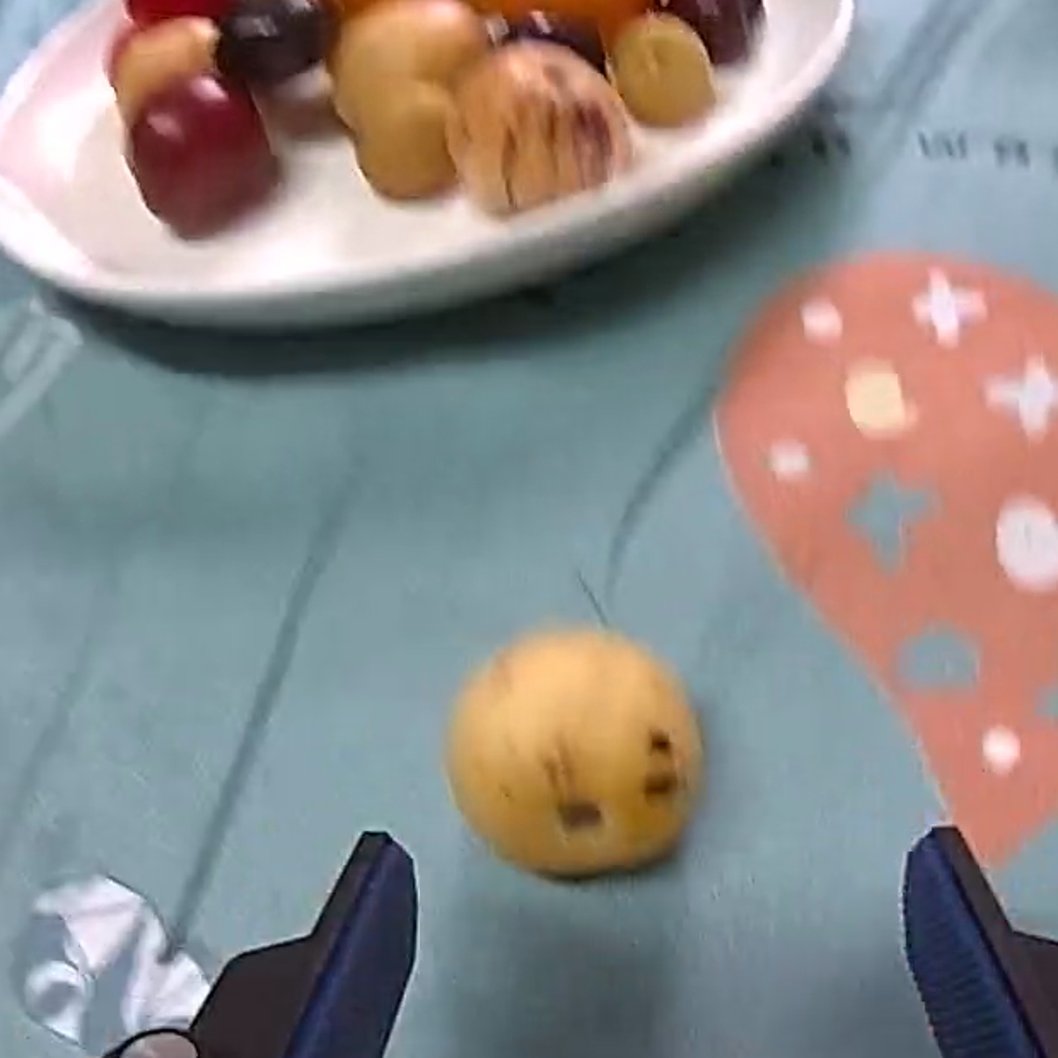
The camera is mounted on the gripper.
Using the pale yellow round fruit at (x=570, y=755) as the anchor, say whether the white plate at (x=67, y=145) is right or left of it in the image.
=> left
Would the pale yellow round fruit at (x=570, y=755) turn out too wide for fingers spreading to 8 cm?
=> no
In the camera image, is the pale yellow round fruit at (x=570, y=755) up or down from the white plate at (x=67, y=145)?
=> down
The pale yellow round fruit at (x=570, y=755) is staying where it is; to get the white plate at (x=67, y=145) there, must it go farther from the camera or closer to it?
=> closer
